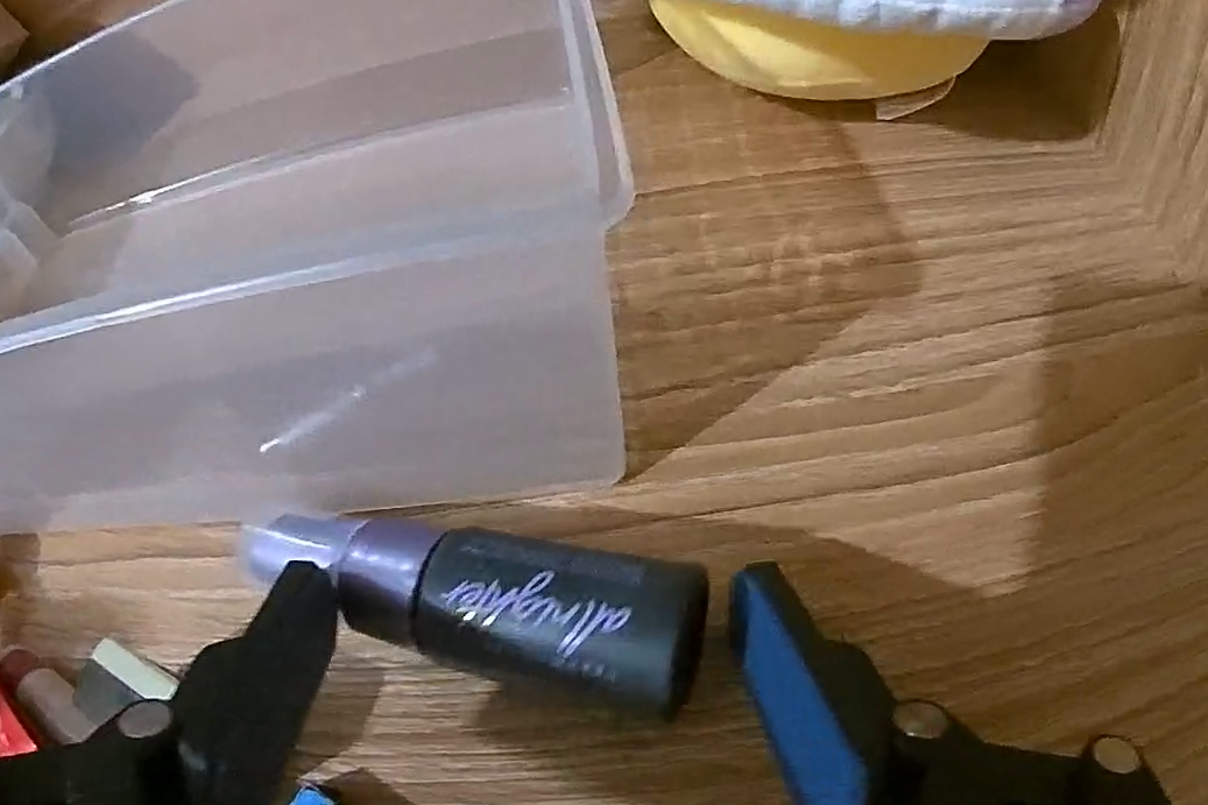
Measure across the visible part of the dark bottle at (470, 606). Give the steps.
Physical size ≈ 2.4 cm
Endpoints: (460, 668), (484, 530)
Size in the image = √((484 − 460)² + (668 − 530)²) = 140 px
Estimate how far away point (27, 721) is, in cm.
11.7
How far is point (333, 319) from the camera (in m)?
0.095
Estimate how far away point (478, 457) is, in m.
0.132
